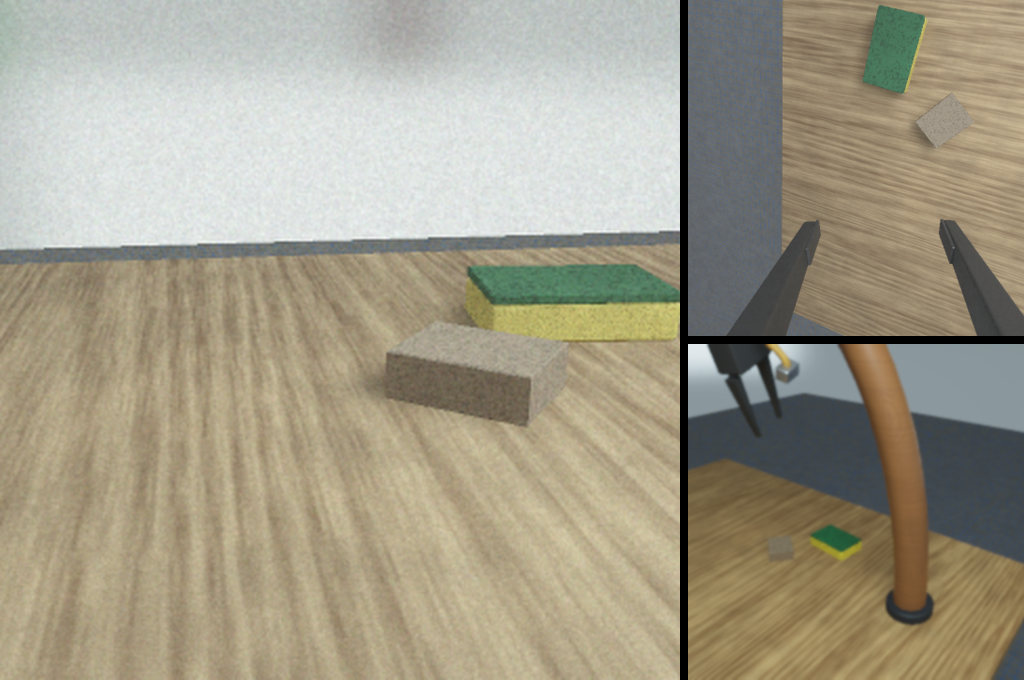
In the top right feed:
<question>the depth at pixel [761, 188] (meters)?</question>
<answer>1.854m.</answer>
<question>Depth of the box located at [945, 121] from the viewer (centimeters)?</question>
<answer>34.2cm.</answer>
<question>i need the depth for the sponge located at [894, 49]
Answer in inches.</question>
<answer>13.1in.</answer>
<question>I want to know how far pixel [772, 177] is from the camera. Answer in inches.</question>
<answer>69.7in.</answer>
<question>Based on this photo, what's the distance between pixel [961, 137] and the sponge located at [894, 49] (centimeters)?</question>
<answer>17.0cm.</answer>
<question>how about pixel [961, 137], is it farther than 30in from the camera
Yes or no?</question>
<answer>No.</answer>
